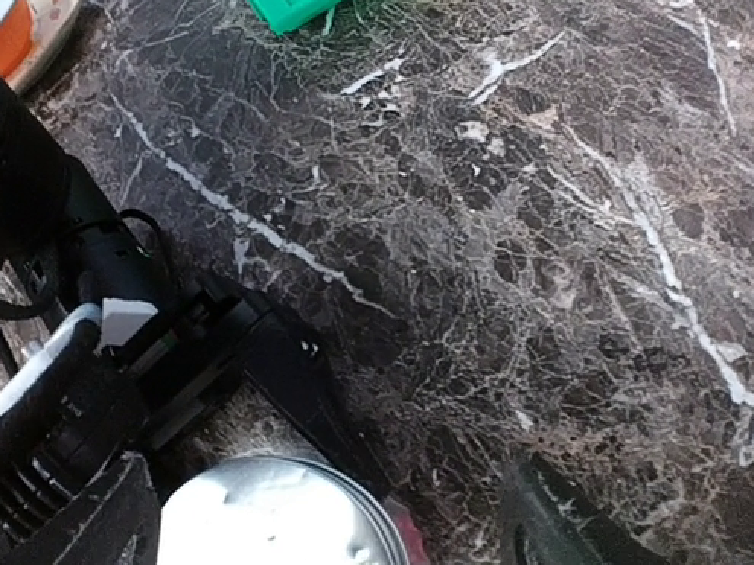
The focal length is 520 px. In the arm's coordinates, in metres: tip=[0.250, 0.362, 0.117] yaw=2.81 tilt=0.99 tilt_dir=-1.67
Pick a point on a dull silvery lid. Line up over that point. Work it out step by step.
Dull silvery lid: at (258, 518)
Going straight down, the gripper lands at: (422, 481)
Error right in the picture ≈ -0.038 m
Error up in the picture ≈ -0.011 m
Picture right, in the arm's axes = (cos(yaw), sin(yaw)) = (cos(2.81), sin(2.81)) = (-0.946, 0.326)
Picture up, in the arm's axes = (-sin(yaw), cos(yaw)) = (-0.326, -0.946)
Move = error right × picture right + error up × picture up = -0.038 × (-0.946, 0.326) + (-0.011) × (-0.326, -0.946) = (0.040, -0.002) m
Goal = tip + move = (0.250, 0.362) + (0.040, -0.002) = (0.290, 0.360) m
Distance to move = √(0.040² + (-0.002)²) = 0.040 m
Lined up before the move (within 0.02 m)? 0.040 ≥ 0.02, so no
